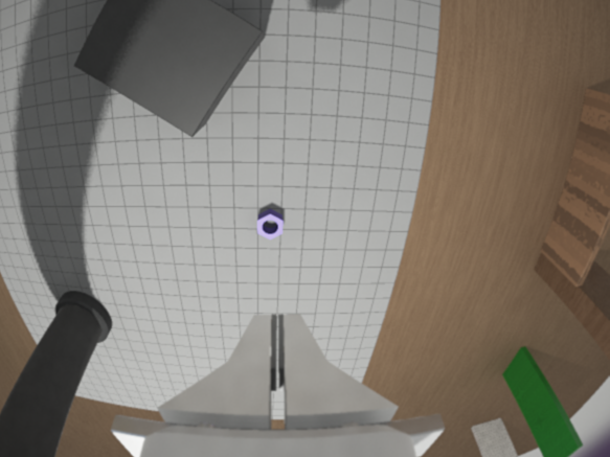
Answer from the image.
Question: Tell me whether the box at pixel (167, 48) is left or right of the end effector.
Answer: left

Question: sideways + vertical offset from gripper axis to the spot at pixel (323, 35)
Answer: right by 4.2cm and up by 11.7cm

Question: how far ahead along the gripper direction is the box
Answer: approx. 16.2cm

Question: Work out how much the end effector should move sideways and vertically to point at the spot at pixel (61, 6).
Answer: left by 21.7cm and up by 17.4cm

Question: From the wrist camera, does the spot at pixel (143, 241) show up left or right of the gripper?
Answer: left

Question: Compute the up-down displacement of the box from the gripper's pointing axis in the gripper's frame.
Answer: up by 10.6cm

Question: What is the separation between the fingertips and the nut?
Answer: approx. 22.4cm

